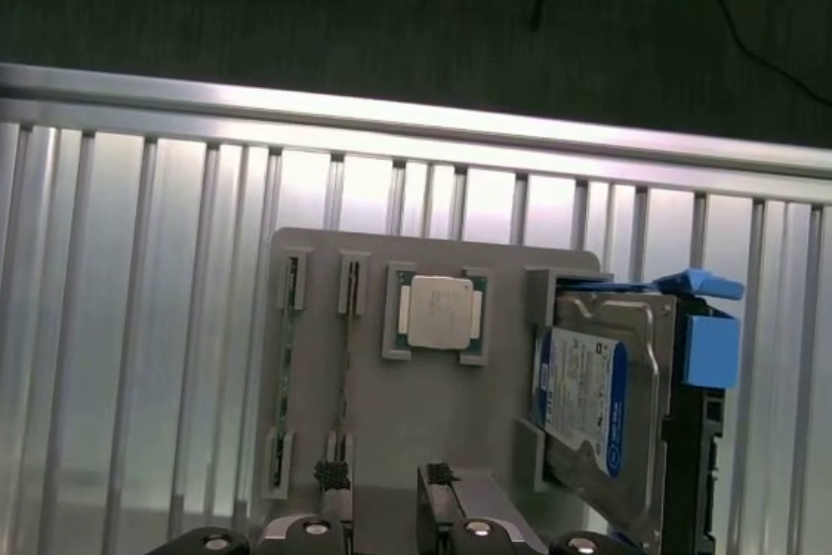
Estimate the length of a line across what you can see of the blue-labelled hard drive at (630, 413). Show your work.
Physical size ≈ 10.5 cm
Opposite edges: (616, 529), (646, 284)
Size in the image = √((646 − 616)² + (529 − 284)²) = 247 px
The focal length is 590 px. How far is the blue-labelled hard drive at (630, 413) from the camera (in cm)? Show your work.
Distance = focal length × physical size / size in the image = 590 × 10.5 / 247 = 25.1 cm
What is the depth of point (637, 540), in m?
0.23
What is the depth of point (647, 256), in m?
0.38
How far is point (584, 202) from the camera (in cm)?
38.0
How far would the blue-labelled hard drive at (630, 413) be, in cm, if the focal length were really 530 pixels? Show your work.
Distance = focal length × physical size / size in the image = 530 × 10.5 / 247 = 22.5 cm
